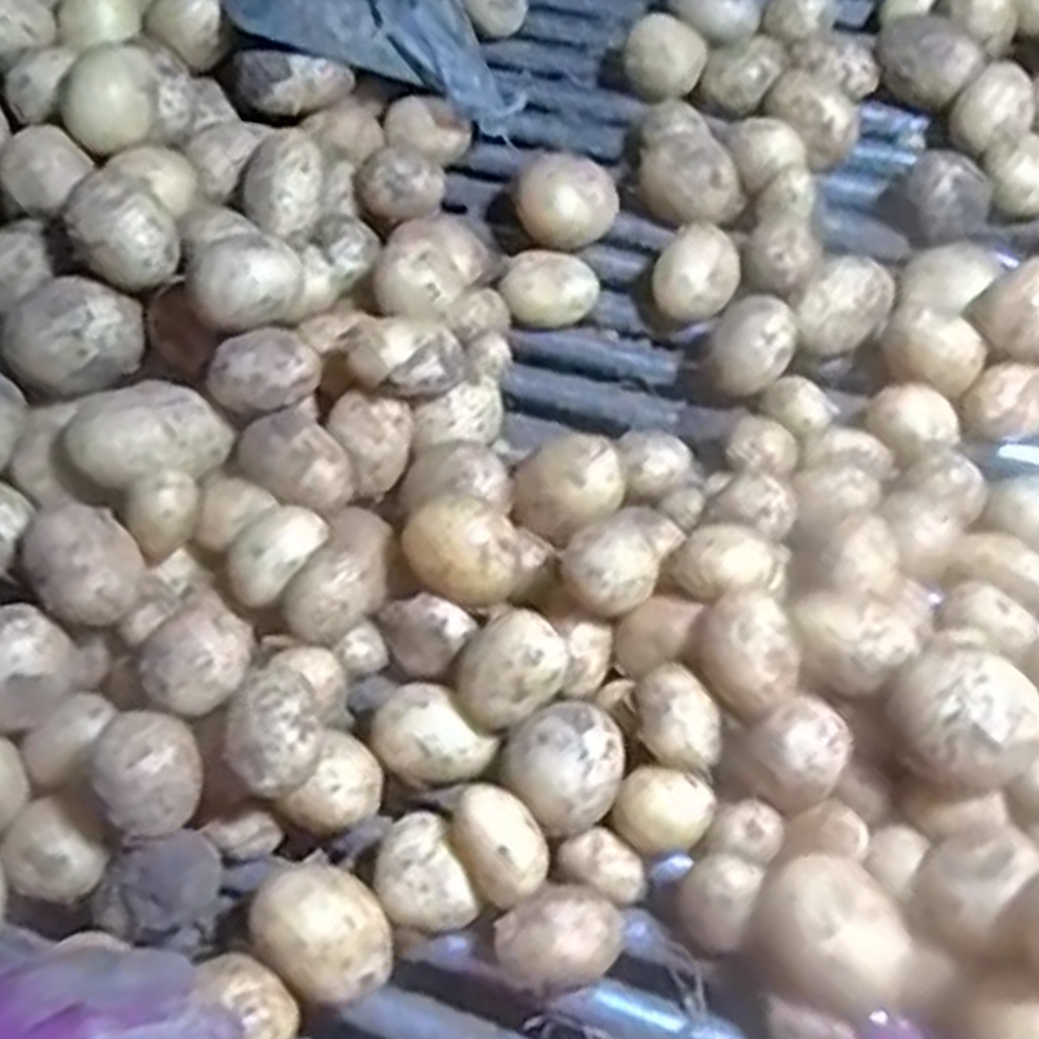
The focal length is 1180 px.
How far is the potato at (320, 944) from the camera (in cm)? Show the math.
Edge pixels: (248, 937), (393, 937)
True size ≈ 5.7 cm
Apparent size = 393 - 248 = 145 px
Depth = focal length * true size / apparent size = 1180 * 5.7 / 145 = 46.4 cm
